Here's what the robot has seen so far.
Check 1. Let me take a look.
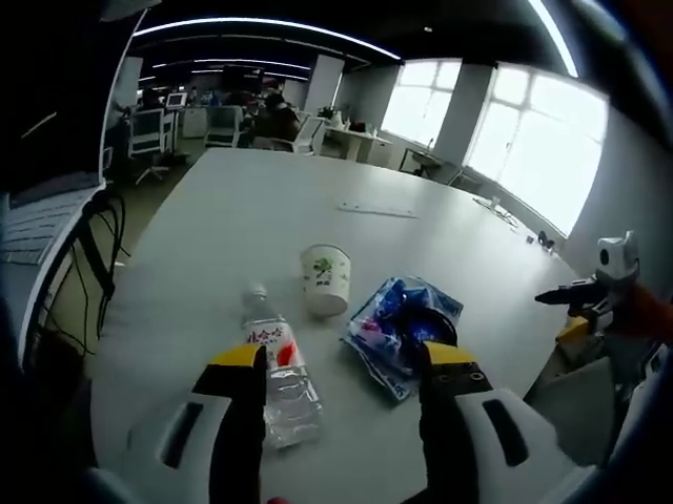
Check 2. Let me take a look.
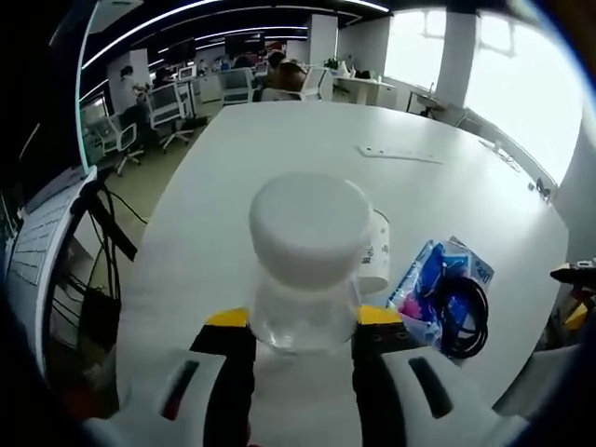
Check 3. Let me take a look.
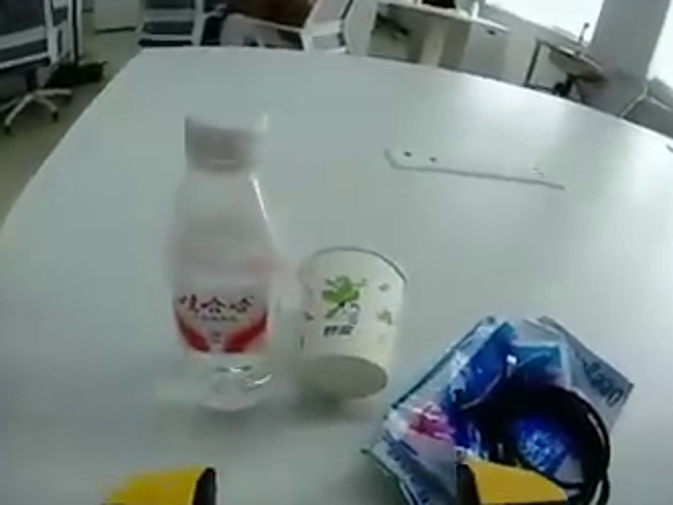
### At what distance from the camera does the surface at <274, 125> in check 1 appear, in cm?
209.0 centimetres

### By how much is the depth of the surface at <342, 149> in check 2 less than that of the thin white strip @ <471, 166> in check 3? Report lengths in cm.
11.6 centimetres

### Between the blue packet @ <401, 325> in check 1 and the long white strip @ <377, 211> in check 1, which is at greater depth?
the long white strip

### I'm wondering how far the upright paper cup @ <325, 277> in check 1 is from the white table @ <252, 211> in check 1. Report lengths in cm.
27.9 centimetres

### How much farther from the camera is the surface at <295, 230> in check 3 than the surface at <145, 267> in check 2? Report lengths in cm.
18.5 centimetres

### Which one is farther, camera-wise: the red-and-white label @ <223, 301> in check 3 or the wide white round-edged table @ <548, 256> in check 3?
the wide white round-edged table

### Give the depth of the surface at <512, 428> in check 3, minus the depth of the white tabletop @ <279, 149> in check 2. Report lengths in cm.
-20.5 centimetres

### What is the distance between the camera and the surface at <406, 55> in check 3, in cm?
415.2 centimetres

